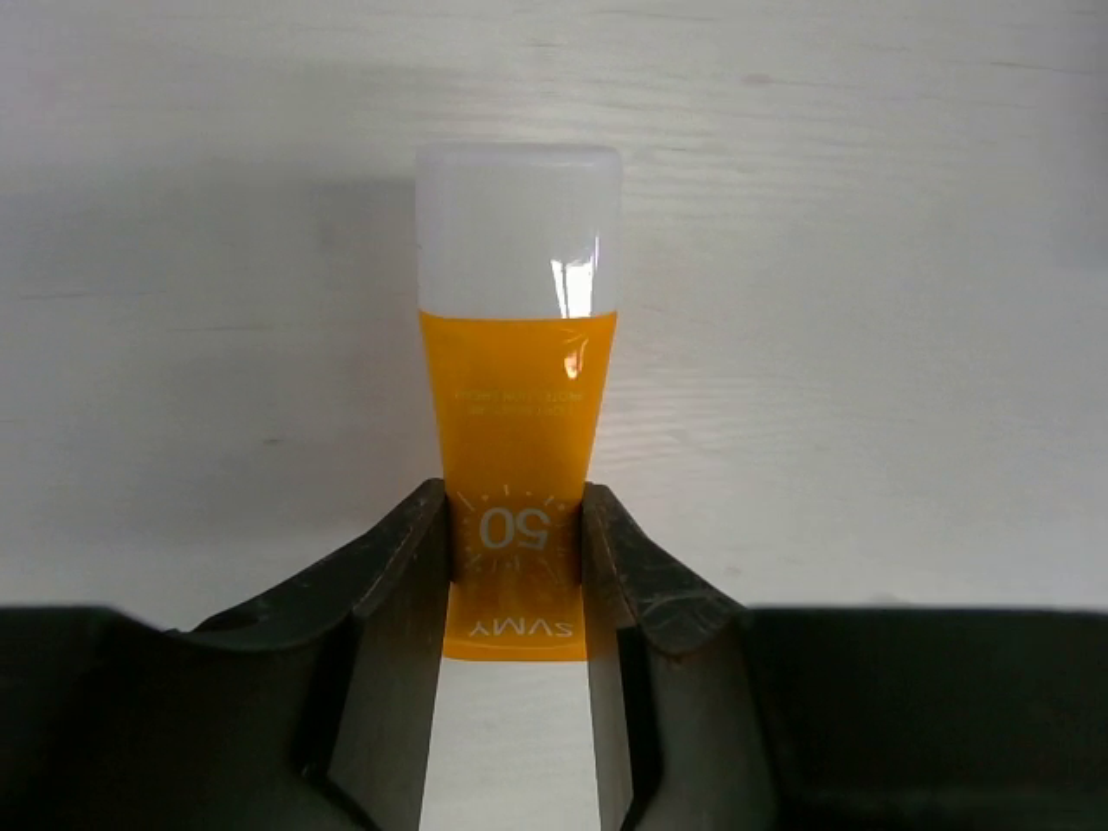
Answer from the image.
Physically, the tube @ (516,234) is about 10 centimeters in length.
